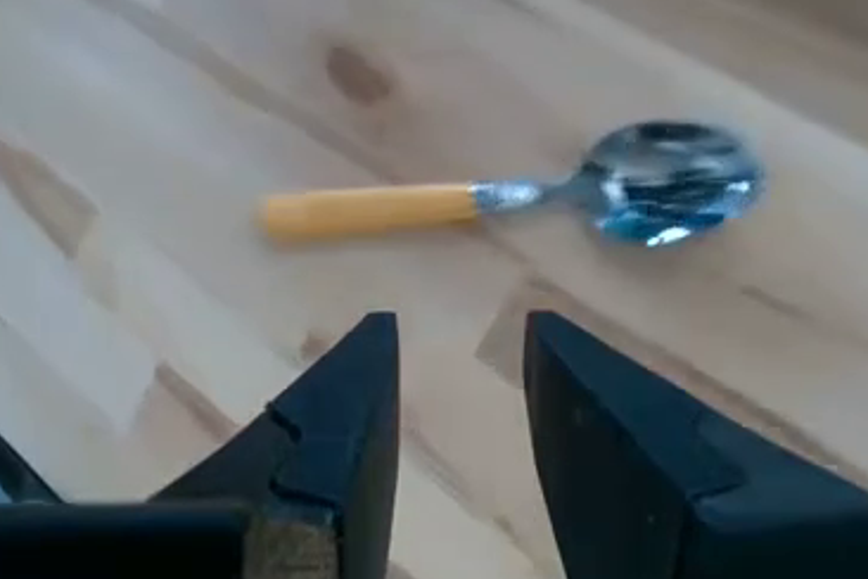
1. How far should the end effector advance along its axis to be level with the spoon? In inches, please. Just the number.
5.9
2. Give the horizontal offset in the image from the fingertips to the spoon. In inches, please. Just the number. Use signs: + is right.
3.2
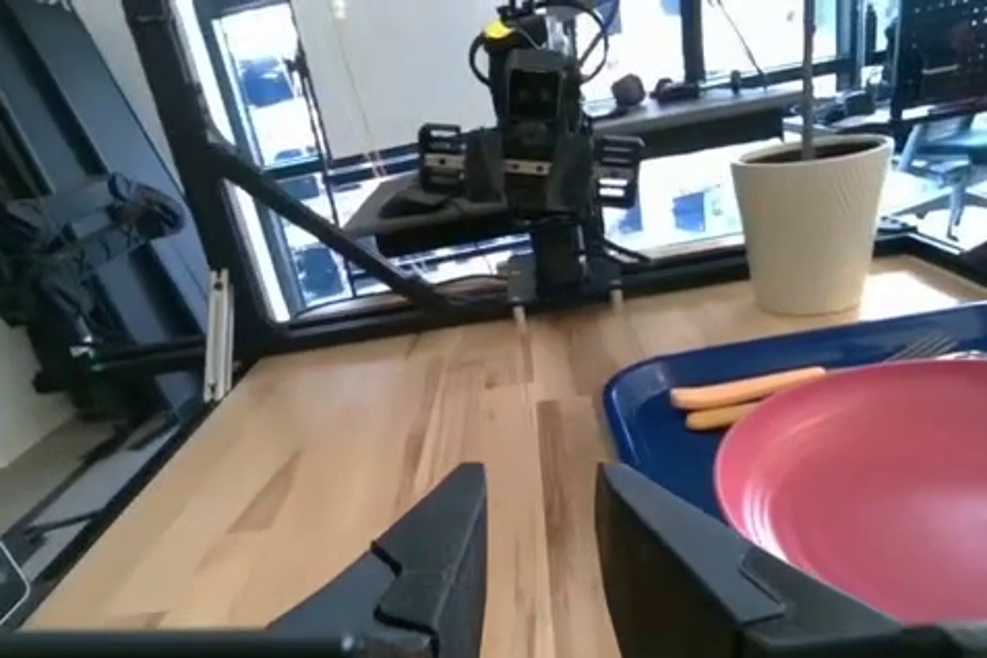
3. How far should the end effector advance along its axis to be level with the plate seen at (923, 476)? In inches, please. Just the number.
8.5
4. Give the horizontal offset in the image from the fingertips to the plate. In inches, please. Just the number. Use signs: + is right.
8.8
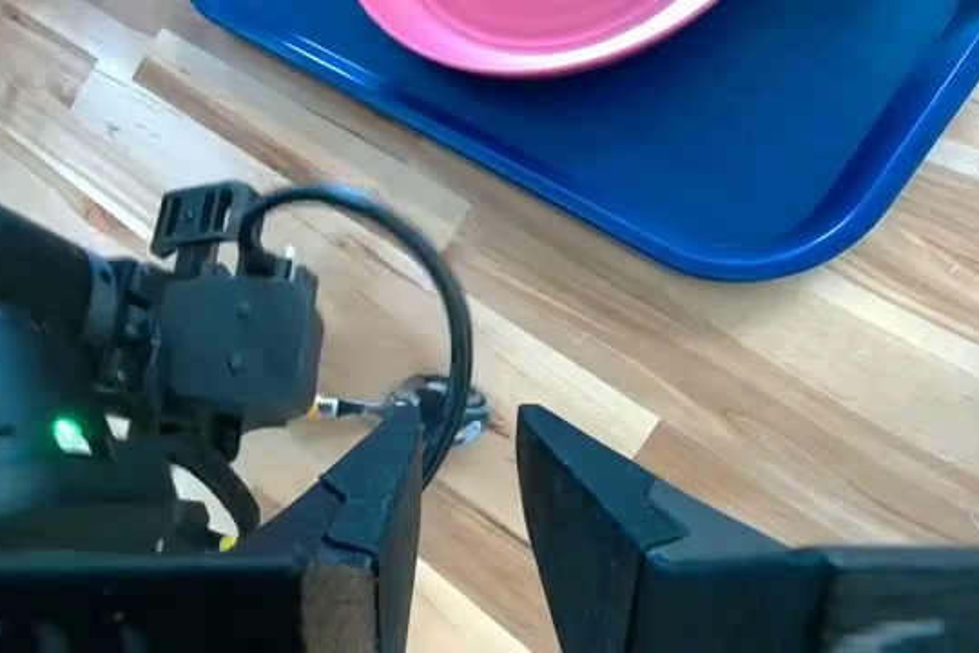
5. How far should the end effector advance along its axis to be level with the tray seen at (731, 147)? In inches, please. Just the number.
8.2
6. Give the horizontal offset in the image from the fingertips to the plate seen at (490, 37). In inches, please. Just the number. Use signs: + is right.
1.1
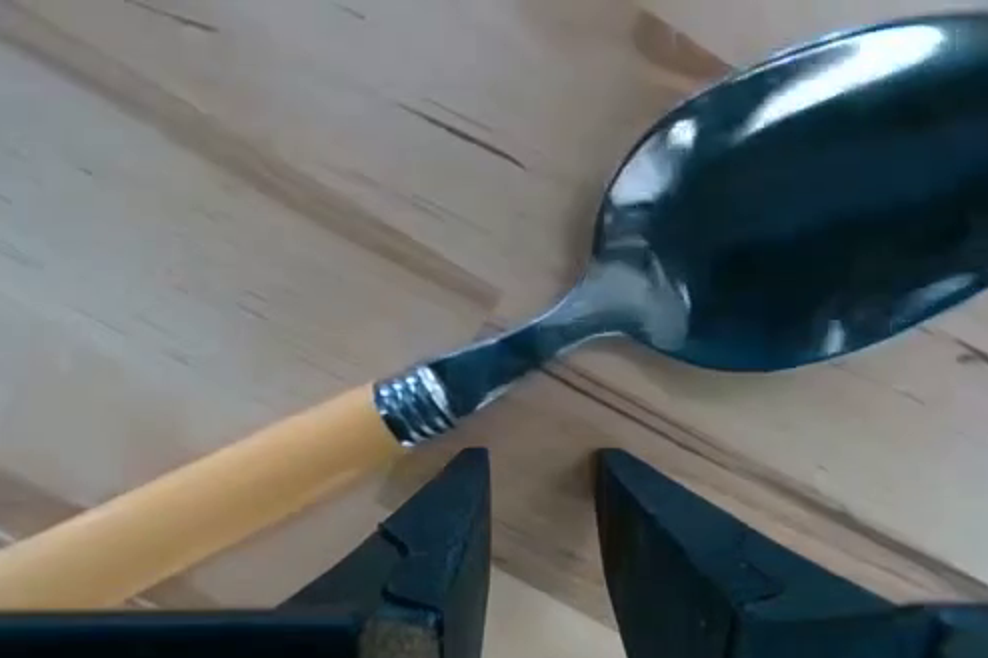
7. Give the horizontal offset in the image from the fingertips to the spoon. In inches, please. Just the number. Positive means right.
1.5
